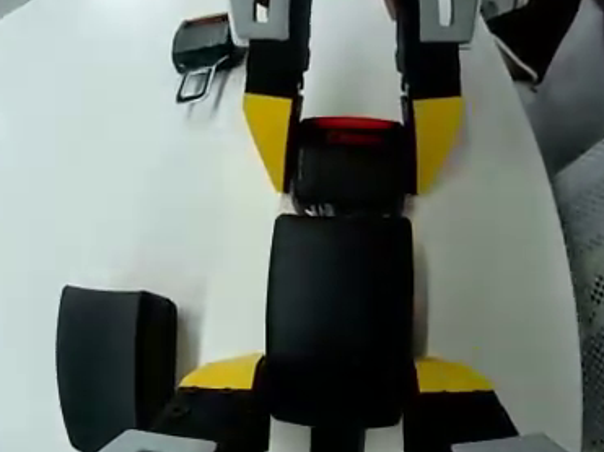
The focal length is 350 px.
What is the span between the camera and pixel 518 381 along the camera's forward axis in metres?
0.116

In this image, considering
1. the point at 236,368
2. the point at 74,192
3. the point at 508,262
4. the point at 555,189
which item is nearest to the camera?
the point at 236,368

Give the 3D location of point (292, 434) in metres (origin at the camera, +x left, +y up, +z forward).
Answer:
(0.006, -0.084, 0.121)

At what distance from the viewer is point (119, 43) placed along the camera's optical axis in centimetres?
25.8

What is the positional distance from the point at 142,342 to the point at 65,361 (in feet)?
0.136

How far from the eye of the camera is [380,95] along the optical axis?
0.623 ft

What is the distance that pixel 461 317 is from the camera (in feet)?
0.435

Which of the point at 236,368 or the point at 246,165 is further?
the point at 246,165

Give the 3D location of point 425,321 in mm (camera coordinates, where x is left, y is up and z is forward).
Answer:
(-51, -41, 134)

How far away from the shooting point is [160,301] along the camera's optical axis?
0.430 feet

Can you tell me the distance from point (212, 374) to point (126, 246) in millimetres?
100

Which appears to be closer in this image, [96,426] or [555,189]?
[96,426]

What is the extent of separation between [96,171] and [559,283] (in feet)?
0.871

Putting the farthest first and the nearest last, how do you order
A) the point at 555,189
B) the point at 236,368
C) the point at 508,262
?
1. the point at 555,189
2. the point at 508,262
3. the point at 236,368

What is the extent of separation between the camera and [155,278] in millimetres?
156

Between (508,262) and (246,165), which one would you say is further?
(246,165)

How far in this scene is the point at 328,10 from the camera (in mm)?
238

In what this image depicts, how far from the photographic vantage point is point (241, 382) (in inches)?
3.65

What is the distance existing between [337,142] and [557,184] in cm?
13.3

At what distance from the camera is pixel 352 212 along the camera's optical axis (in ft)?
0.485

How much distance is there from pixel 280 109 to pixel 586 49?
23.6 centimetres

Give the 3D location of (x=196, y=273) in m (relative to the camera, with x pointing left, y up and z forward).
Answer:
(0.049, -0.023, 0.155)

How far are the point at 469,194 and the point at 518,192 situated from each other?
2.9 cm
